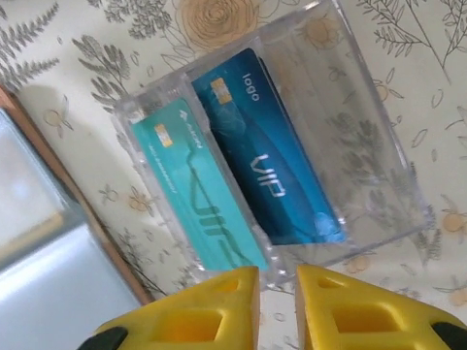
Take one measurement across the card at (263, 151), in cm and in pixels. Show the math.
True size ~ 8.8 cm
Opposite edges: (222, 64), (306, 242)
Size in pixels = sqrt((306 - 222)**2 + (242 - 64)**2) = 197 px
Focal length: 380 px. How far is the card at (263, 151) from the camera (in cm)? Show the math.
Depth = focal length * true size / size in pixels = 380 * 8.8 / 197 = 17.0 cm
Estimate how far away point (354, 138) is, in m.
0.21
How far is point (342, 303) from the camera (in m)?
0.07
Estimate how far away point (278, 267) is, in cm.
16.9
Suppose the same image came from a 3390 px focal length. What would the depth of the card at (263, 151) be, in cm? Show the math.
Depth = focal length * true size / size in pixels = 3390 * 8.8 / 197 = 151.4 cm
